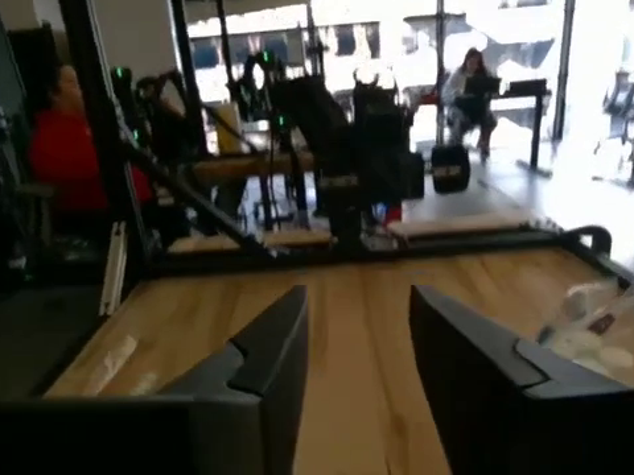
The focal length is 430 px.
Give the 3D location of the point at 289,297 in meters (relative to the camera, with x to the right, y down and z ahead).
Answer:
(-0.006, 0.013, 0.097)

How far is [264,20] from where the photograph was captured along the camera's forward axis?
3676mm

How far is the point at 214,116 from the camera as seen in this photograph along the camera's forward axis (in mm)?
1832

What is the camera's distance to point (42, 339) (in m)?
0.58

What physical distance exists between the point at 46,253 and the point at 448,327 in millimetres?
884

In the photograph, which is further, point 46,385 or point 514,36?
point 514,36

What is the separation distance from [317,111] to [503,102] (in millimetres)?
3887

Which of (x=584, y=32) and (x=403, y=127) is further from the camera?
(x=584, y=32)

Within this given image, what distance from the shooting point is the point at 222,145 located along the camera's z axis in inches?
73.12

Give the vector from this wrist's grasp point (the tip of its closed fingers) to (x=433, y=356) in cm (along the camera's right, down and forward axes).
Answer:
(1.1, 0.7, -2.2)

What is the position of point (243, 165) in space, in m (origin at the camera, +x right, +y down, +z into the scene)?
(-0.278, -0.276, 1.649)

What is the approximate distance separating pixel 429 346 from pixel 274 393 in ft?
0.12

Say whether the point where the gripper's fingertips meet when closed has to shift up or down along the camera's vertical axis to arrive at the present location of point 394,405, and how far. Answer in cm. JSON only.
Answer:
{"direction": "down", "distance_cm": 14.5}

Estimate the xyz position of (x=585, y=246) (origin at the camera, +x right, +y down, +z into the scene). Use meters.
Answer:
(0.430, 0.013, 0.671)

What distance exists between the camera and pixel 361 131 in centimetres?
53.7

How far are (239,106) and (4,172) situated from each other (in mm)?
1211

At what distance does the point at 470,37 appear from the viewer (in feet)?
13.23

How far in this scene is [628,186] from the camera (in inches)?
134.96

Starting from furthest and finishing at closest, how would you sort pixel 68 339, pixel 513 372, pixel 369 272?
pixel 369 272, pixel 68 339, pixel 513 372

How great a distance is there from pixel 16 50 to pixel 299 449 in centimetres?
392.2

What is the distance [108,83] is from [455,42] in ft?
13.56

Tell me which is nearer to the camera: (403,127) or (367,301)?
(403,127)

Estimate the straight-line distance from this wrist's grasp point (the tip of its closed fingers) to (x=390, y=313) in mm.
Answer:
474

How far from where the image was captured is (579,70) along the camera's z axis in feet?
13.16

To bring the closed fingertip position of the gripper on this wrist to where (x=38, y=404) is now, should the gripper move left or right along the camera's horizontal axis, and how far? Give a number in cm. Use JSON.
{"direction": "left", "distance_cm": 3.7}

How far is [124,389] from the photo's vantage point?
46.7cm

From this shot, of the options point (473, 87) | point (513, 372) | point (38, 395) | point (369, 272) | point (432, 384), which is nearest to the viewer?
point (513, 372)
